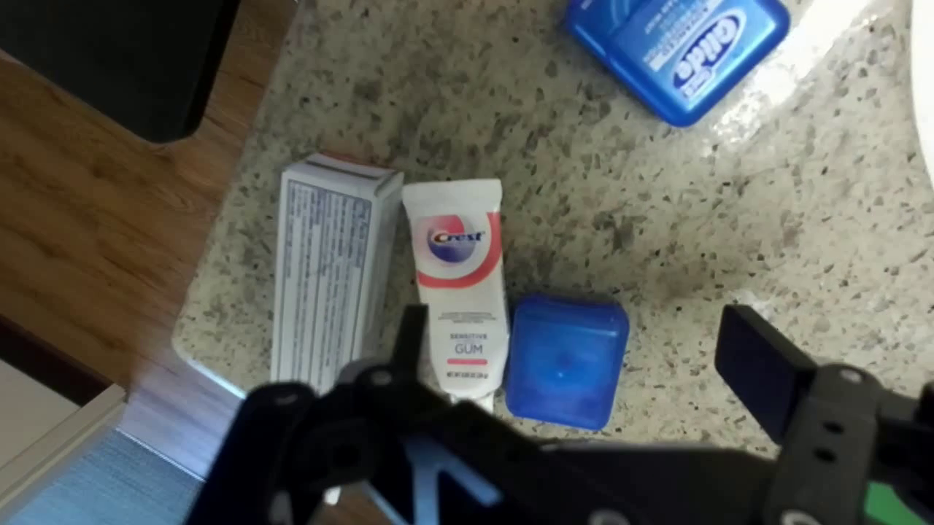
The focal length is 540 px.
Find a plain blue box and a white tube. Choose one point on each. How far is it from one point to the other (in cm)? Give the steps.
Plain blue box: at (569, 332), depth ~ 19.2 cm
White tube: at (452, 208), depth ~ 19.5 cm
Gap in the image plane ~ 6.1 cm
Depth gap = 19.5 - 19.2 = 0.3 cm
Straight-line distance = sqrt(gap in the image plane**2 + depth gap**2) = sqrt(6.1**2 + 0.3**2) = 6.1 cm
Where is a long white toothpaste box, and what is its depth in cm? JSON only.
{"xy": [341, 194], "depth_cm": 17.0}
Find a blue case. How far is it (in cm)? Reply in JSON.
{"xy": [679, 46], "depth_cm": 14.8}
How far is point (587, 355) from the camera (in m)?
0.193
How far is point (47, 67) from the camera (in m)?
0.294
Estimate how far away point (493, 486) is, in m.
0.079
